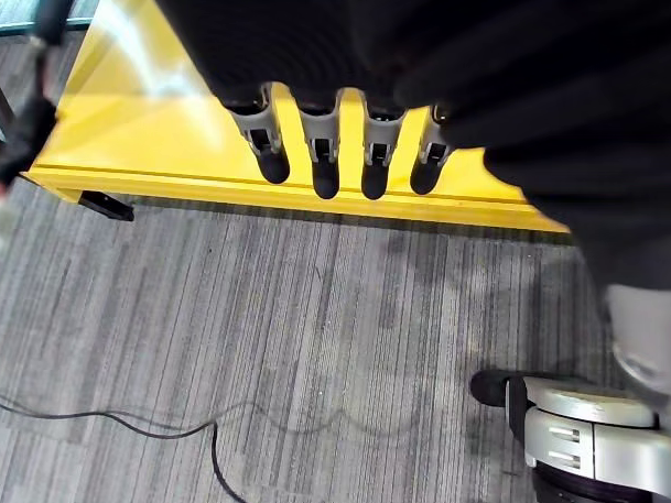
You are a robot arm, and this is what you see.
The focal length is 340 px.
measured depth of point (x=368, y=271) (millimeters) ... 628
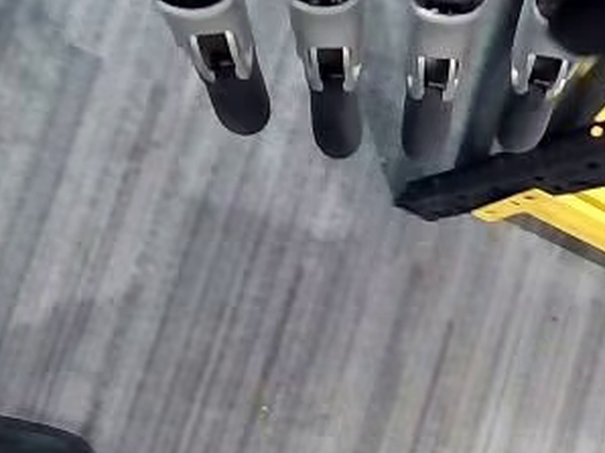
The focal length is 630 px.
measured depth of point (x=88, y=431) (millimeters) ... 569
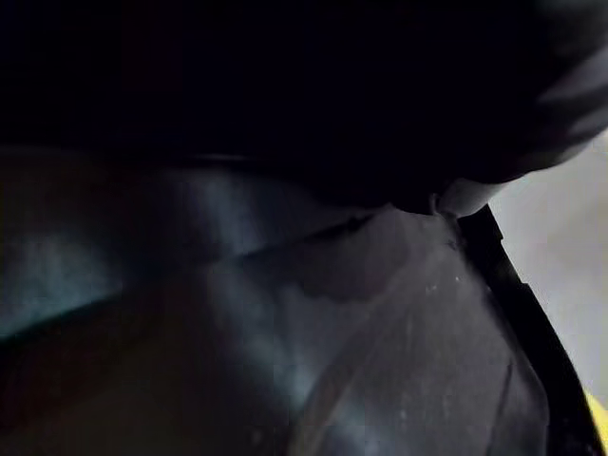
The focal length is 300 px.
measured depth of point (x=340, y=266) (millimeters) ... 90
